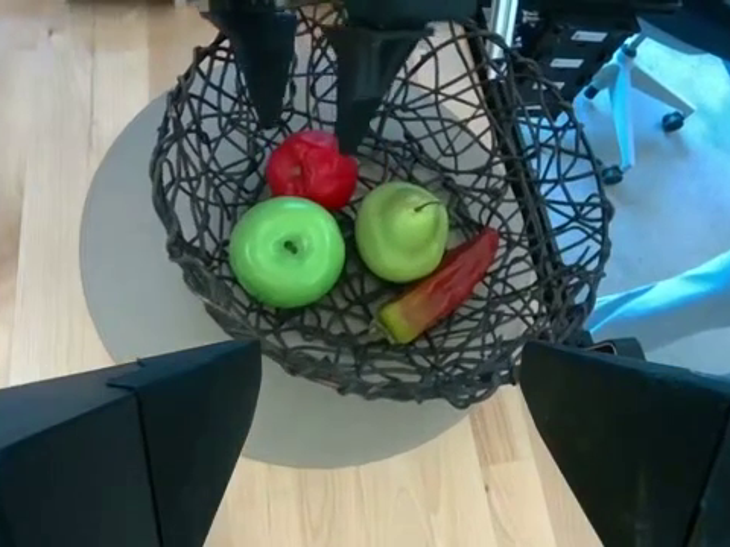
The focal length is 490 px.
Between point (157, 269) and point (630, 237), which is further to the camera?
point (630, 237)

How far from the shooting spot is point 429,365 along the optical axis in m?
0.367

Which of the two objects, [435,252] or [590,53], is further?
[590,53]

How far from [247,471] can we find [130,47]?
15.46 inches

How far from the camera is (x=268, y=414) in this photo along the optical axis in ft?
1.183

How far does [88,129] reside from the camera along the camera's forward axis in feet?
1.350

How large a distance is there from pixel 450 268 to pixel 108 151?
0.987ft

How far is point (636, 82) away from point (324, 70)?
5.469ft

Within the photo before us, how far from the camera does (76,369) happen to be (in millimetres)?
340

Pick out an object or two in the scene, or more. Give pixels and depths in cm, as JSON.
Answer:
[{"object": "red chili", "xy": [440, 284], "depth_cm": 37.8}, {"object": "red apple", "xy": [312, 167], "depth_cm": 36.3}]

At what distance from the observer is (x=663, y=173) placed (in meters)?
1.618

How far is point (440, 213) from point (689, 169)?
5.492 feet

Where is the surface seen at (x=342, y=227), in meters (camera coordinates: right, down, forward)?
(-0.018, -0.038, 0.401)

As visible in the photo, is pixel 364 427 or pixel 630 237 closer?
pixel 364 427

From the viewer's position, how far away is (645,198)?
155.9cm

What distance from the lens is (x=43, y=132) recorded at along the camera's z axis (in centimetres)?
40.1

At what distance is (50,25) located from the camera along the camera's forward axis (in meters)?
0.442

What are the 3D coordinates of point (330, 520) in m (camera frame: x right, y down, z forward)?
(-0.024, 0.174, 0.343)
